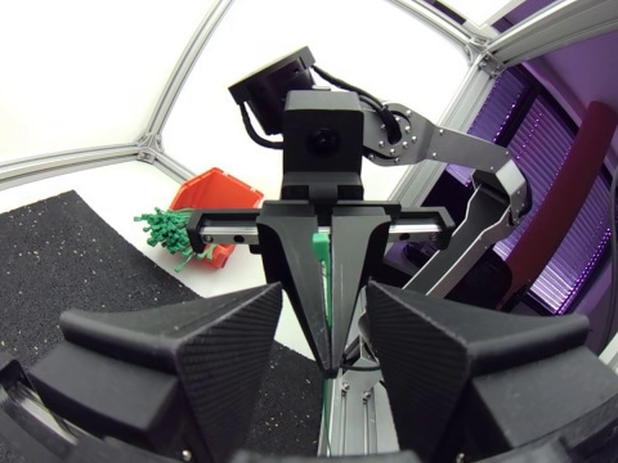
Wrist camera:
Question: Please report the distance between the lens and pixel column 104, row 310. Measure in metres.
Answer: 0.311 m.

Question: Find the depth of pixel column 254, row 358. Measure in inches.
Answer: 3.0 in.

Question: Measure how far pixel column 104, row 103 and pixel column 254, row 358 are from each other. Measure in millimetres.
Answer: 743 mm.

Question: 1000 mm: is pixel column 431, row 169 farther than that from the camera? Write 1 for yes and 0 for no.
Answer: 0

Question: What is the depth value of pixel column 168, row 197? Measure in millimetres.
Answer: 680 mm.

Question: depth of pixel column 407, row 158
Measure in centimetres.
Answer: 25.1 cm.

